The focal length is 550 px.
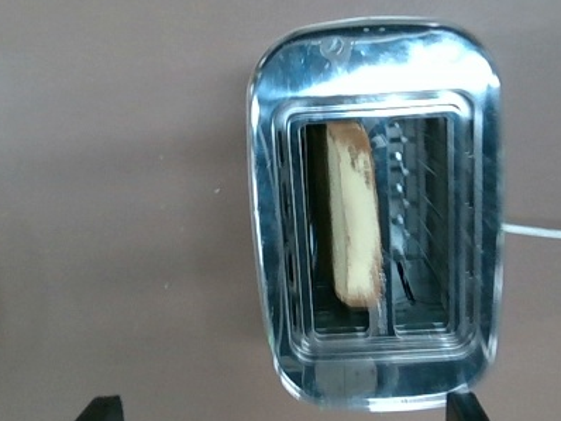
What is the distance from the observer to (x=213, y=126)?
20.14 inches

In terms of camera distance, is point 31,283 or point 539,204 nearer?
point 539,204

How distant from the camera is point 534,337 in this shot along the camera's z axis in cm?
52.8

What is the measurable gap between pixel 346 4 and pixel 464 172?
0.225 metres

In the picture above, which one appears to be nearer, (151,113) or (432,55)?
(432,55)

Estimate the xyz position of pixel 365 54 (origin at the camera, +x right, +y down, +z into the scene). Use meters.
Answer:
(0.049, -0.090, 0.308)

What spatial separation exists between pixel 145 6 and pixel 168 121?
4.07 inches

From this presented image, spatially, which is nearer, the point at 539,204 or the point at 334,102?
the point at 334,102

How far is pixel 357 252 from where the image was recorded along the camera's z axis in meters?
0.320

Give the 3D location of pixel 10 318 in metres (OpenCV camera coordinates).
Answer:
(-0.276, 0.111, 0.581)

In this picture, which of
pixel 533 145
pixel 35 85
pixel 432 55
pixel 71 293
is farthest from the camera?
pixel 71 293

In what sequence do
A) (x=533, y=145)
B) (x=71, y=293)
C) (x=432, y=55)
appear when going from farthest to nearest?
(x=71, y=293)
(x=533, y=145)
(x=432, y=55)

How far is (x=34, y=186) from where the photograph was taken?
54.4cm

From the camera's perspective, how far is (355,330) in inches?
14.10

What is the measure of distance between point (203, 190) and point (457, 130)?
0.907 ft

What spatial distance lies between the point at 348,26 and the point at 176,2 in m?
0.234

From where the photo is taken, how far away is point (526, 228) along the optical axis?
0.502 meters

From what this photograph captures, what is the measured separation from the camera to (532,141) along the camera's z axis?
48.4 cm

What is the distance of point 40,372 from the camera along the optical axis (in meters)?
0.592

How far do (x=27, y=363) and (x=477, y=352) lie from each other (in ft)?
1.535

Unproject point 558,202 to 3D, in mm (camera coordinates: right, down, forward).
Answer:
(262, -8, 494)

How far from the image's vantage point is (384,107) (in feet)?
1.028

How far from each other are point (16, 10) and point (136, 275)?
0.267 m
